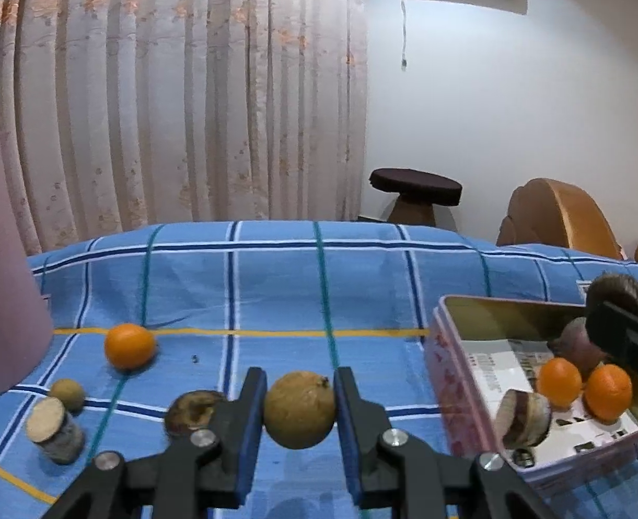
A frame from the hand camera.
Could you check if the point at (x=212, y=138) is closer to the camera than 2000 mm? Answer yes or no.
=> yes
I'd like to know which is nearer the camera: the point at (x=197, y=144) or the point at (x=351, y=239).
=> the point at (x=351, y=239)
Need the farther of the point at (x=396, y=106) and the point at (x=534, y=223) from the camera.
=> the point at (x=396, y=106)
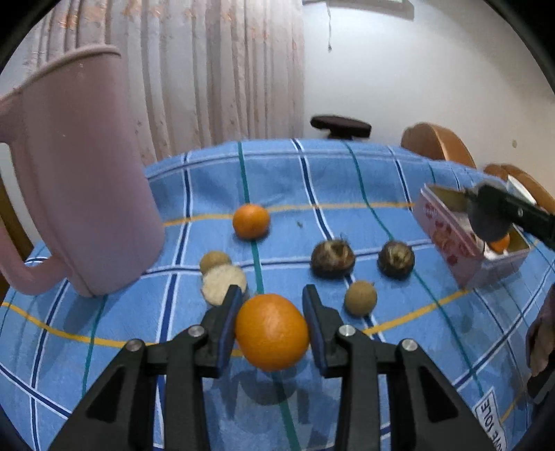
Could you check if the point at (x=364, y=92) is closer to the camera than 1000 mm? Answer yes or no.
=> no
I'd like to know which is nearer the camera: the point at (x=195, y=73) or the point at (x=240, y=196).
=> the point at (x=240, y=196)
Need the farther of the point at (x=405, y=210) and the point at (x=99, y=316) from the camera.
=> the point at (x=405, y=210)
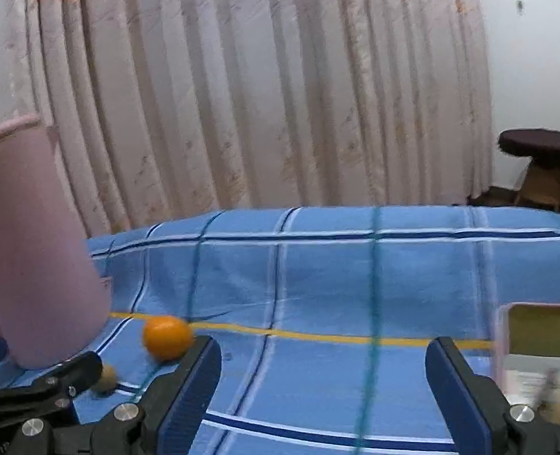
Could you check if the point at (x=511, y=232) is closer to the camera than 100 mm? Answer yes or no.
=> no
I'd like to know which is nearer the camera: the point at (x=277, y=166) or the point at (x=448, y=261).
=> the point at (x=448, y=261)
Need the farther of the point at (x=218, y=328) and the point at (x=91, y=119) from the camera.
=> the point at (x=91, y=119)
